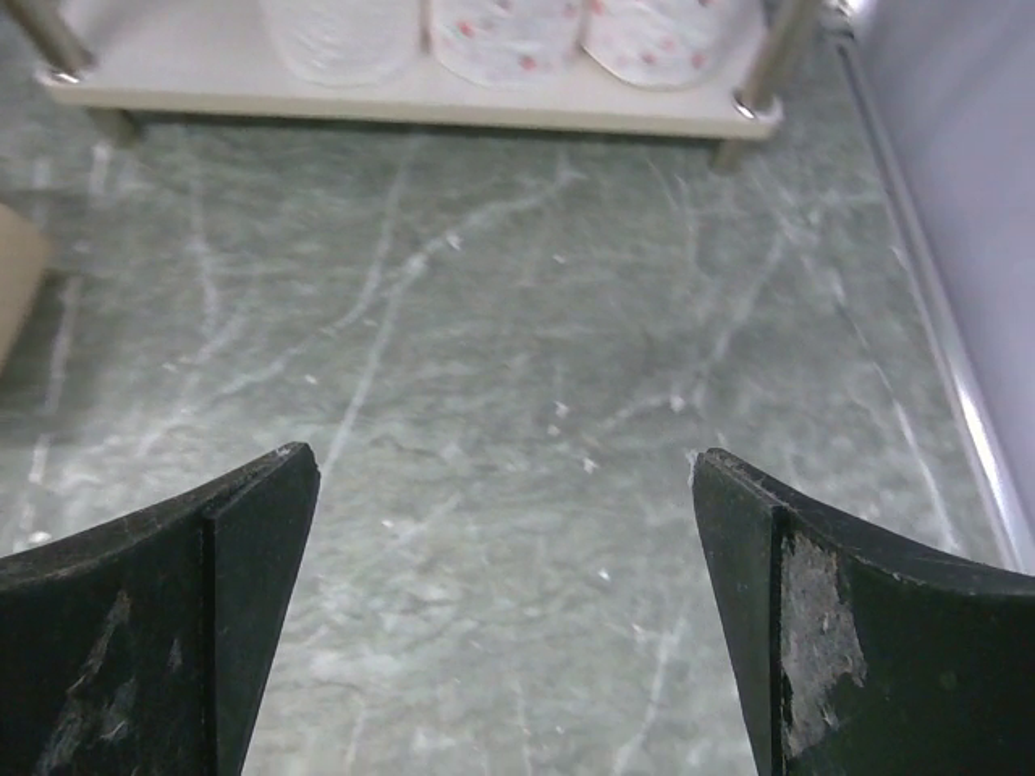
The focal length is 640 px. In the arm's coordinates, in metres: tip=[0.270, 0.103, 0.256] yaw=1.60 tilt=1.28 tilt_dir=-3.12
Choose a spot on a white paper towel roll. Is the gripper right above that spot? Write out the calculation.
White paper towel roll: at (494, 41)
Where the gripper would land: (513, 571)
Offset right in the image ≈ -0.018 m
Offset up in the image ≈ 0.309 m
Image right, in the arm's axes = (cos(yaw), sin(yaw)) = (cos(1.60), sin(1.60)) = (-0.029, 1.000)
Image up, in the arm's axes = (-sin(yaw), cos(yaw)) = (-1.000, -0.029)
Move = offset right × image right + offset up × image up = -0.018 × (-0.029, 1.000) + 0.309 × (-1.000, -0.029) = (-0.308, -0.027) m
Goal = tip + move = (0.270, 0.103) + (-0.308, -0.027) = (-0.038, 0.076) m
Length of the move = √((-0.308)² + (-0.027)²) = 0.309 m
Lined up (within 0.02 m)? 0.309 ≥ 0.02, so no
